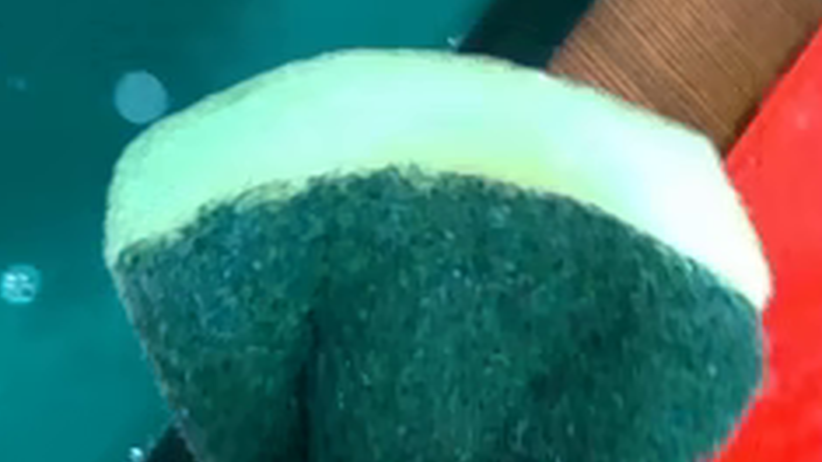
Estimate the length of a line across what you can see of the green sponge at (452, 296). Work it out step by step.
Physical size ≈ 4.5 cm
Endpoints: (171, 409), (730, 186)
Apparent size = √((730 - 171)² + (409 - 186)²) = 602 px
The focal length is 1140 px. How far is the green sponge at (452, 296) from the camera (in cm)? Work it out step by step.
Depth = focal length · physical size / apparent size = 1140 · 4.5 / 602 = 8.5 cm
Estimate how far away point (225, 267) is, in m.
0.076
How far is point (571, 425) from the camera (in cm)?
8.7
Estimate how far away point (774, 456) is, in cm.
33.0
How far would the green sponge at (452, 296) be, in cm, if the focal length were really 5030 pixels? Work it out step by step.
Depth = focal length · physical size / apparent size = 5030 · 4.5 / 602 = 37.6 cm
